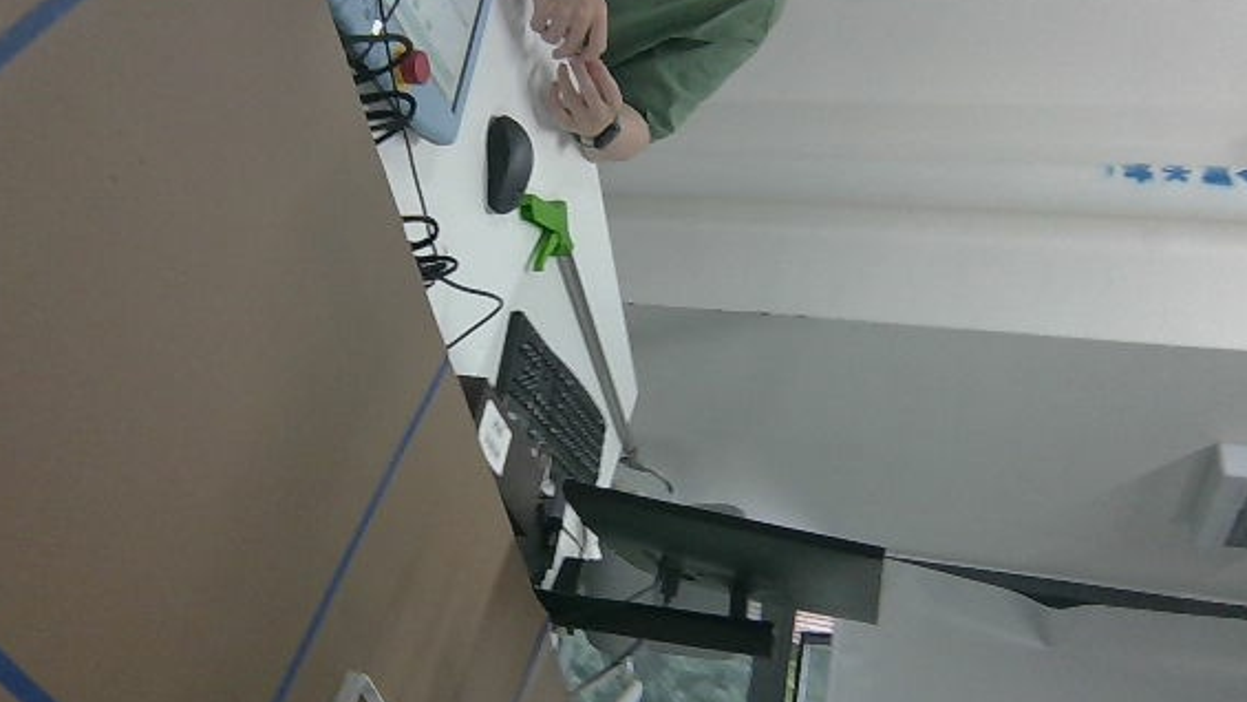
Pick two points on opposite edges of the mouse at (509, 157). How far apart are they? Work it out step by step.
Real size ≈ 10.2 cm
Opposite edges: (509, 118), (509, 210)
Size in the image = 210 - 118 = 92 px
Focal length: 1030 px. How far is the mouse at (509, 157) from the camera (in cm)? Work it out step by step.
Distance from the camera = focal length · real size / size in the image = 1030 · 10.2 / 92 = 114.2 cm
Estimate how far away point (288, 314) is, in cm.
61.7
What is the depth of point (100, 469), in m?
0.480
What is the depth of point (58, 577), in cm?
46.3
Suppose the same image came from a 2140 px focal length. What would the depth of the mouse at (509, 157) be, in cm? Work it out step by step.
Distance from the camera = focal length · real size / size in the image = 2140 · 10.2 / 92 = 237.3 cm
